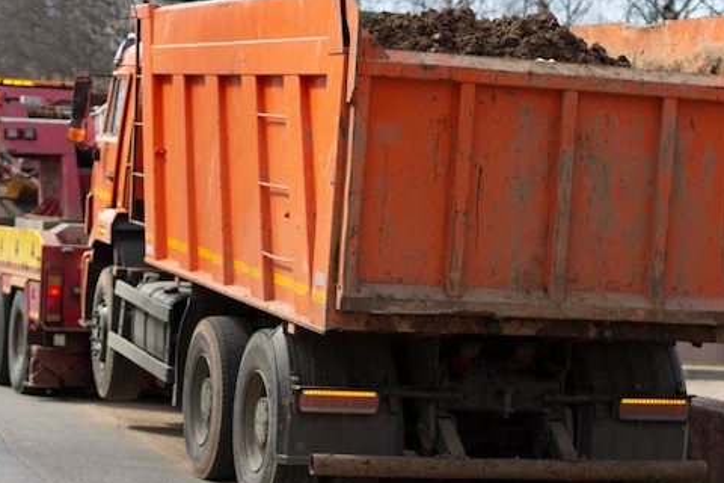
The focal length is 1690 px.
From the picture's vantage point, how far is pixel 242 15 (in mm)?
10224

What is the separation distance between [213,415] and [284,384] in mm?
1316

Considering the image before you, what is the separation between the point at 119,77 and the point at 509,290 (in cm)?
578

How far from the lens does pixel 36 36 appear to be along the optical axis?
44225 millimetres

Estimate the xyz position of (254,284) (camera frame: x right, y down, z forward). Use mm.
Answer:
(-632, 252, 9886)

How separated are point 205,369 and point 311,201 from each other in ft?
7.41

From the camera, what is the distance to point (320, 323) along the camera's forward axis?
8.59 meters

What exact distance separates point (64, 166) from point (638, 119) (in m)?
9.25

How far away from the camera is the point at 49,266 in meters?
14.9

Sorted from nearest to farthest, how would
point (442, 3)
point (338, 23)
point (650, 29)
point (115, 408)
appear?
point (338, 23) → point (650, 29) → point (115, 408) → point (442, 3)

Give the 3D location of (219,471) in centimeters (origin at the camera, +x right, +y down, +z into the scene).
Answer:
(-89, 143, 1052)

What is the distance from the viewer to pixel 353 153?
27.7ft

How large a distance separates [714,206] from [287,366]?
246 centimetres

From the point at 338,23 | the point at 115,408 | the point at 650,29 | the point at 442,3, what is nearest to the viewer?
the point at 338,23

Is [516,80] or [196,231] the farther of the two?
[196,231]

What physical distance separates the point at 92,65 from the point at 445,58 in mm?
30569

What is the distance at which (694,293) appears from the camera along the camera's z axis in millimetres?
9158

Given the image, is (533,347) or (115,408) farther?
(115,408)

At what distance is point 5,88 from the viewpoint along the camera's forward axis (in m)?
19.8

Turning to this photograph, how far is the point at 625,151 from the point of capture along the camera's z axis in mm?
8974

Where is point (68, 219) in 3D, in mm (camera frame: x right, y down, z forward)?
(-2861, -213, 16402)

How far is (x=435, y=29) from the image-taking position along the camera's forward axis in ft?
31.1
